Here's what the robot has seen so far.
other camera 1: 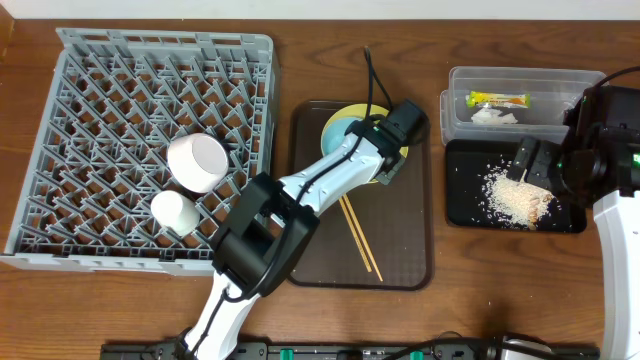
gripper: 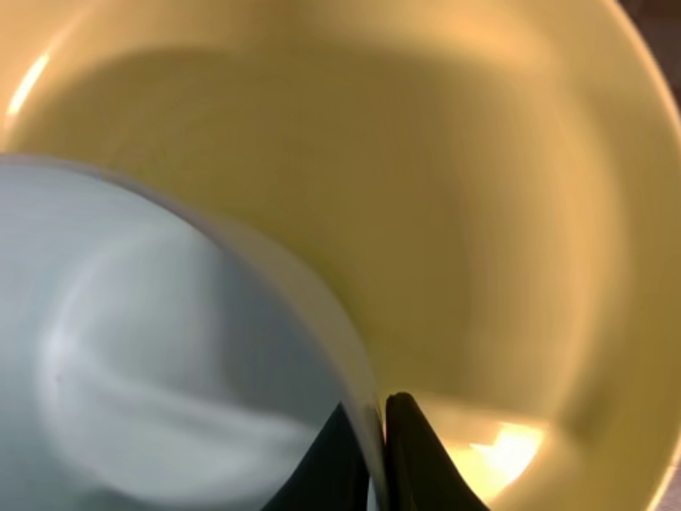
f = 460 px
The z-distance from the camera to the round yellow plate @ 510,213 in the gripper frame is 10.5 cm.
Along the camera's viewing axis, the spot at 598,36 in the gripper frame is 9.4 cm out.
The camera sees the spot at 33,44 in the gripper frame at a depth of 12.1 cm.
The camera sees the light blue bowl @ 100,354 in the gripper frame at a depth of 13.3 cm.
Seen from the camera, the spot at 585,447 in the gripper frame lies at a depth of 10.4 cm.
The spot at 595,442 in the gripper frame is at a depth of 10.3 cm.
